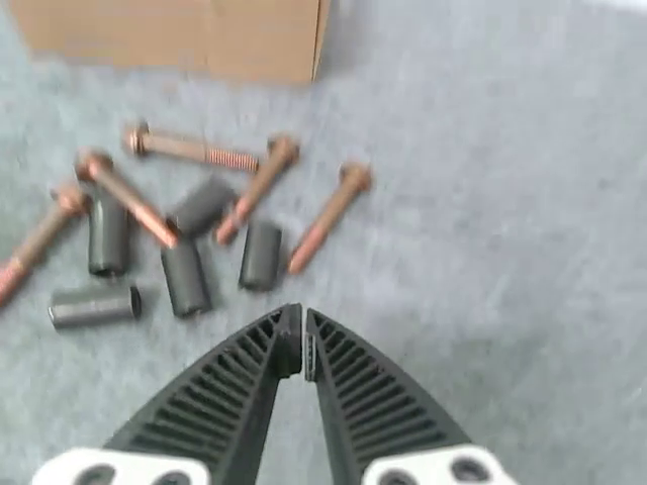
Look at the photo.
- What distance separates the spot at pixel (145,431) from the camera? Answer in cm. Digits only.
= 8.3
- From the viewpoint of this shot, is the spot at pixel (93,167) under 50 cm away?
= yes
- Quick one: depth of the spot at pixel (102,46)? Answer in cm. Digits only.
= 27.8
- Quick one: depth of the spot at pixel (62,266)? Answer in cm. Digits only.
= 22.7
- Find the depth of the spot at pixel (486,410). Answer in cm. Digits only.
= 21.8
